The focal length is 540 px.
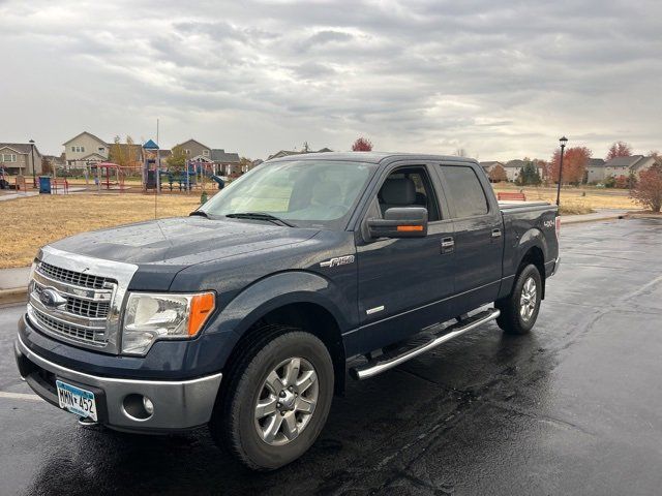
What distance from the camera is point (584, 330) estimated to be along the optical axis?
21.8ft

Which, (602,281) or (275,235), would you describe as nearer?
(275,235)

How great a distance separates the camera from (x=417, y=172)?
4699 mm

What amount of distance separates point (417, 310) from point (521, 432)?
3.78 ft

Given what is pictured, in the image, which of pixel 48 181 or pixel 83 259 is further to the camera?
pixel 48 181

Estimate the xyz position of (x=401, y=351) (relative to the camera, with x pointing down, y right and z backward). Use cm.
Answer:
(81, 55, -421)

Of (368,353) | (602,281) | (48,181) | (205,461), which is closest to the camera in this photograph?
(205,461)

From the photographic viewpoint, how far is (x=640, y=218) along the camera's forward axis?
2795cm

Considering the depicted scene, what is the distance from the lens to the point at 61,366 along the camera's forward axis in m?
2.96

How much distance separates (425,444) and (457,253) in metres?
1.74

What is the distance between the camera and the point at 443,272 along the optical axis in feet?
14.9

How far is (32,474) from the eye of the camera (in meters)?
3.22

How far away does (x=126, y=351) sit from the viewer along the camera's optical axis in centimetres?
280

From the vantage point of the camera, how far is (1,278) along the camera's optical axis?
8.31m

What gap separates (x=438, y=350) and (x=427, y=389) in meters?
1.14

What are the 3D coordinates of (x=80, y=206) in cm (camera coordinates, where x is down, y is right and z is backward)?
(-188, -1126, -2428)

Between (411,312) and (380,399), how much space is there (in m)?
0.79

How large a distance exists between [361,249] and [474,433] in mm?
1538

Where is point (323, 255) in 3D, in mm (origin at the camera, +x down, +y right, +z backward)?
(49, -49, -3441)

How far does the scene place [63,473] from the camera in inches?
128

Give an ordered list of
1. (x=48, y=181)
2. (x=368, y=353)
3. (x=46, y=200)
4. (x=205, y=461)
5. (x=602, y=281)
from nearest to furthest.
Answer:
(x=205, y=461) < (x=368, y=353) < (x=602, y=281) < (x=46, y=200) < (x=48, y=181)

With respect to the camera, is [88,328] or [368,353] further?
[368,353]

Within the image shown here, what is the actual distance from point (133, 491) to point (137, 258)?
1333mm
